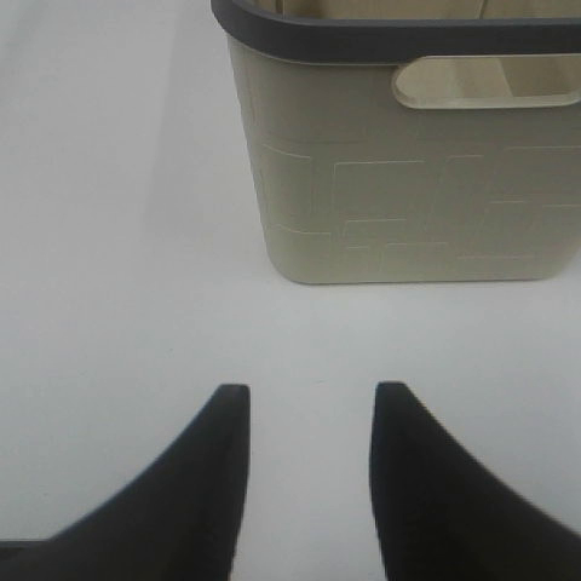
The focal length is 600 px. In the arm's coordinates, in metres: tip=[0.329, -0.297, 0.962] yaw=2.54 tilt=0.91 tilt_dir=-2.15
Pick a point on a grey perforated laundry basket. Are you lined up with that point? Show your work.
Grey perforated laundry basket: pixel (456, 139)
Spot straight below the gripper: (315, 559)
Offset right in the image ≈ 0.073 m
Offset up in the image ≈ 0.174 m
Image right, in the arm's axes = (cos(yaw), sin(yaw)) = (cos(2.54), sin(2.54)) = (-0.824, 0.566)
Image up, in the arm's axes = (-sin(yaw), cos(yaw)) = (-0.566, -0.824)
Move = offset right × image right + offset up × image up = 0.073 × (-0.824, 0.566) + 0.174 × (-0.566, -0.824) = (-0.159, -0.102) m
Goal = tip + move = (0.329, -0.297) + (-0.159, -0.102) = (0.170, -0.399) m
Distance to move = √((-0.159)² + (-0.102)²) = 0.189 m
Lined up (within 0.02 m)? 0.189 ≥ 0.02, so no
